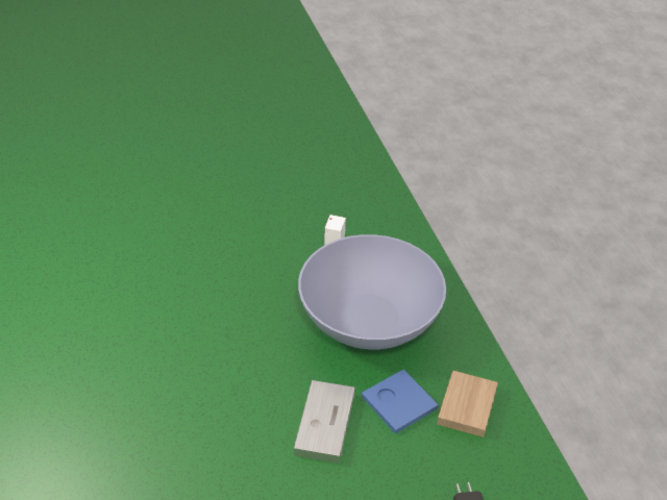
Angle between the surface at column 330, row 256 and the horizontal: 68°
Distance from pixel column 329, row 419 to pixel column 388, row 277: 249 mm
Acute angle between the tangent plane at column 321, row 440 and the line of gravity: 90°
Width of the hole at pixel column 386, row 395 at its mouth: 22 mm
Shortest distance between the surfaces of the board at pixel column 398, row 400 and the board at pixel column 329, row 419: 9 mm
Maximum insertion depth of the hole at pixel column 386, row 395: 4 mm
